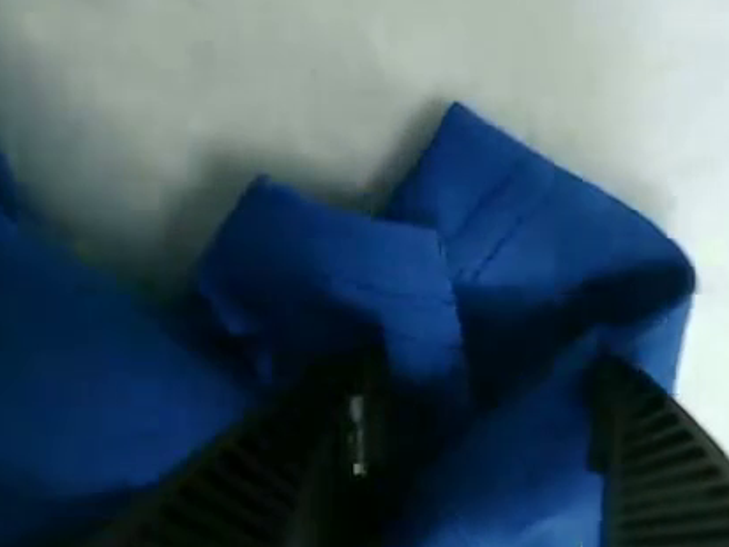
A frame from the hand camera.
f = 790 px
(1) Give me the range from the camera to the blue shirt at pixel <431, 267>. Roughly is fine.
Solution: 0.12 meters
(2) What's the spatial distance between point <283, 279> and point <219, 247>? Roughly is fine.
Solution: 0.01 meters
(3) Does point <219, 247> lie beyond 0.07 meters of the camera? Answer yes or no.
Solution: Yes
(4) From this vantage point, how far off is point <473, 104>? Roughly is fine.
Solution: 0.12 meters
